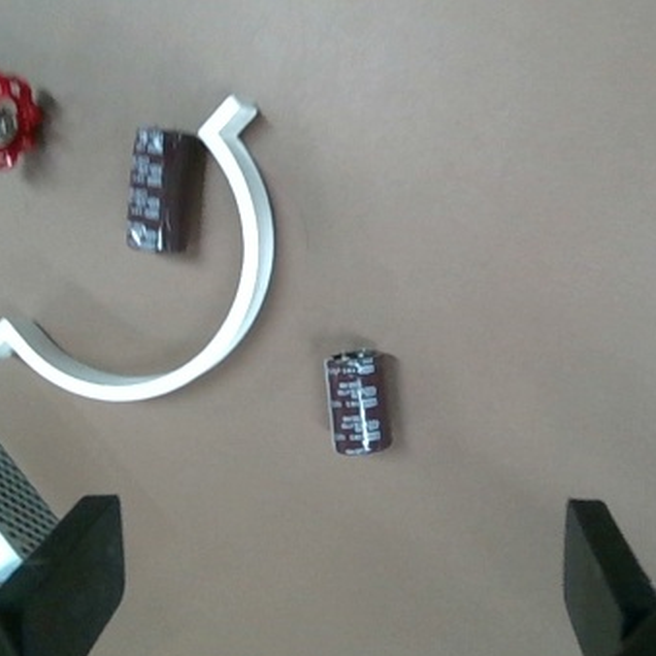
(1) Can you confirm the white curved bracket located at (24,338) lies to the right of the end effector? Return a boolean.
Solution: false
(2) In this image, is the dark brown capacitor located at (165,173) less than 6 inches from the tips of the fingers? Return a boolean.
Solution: false
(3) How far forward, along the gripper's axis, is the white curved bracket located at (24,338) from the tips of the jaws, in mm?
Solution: 231
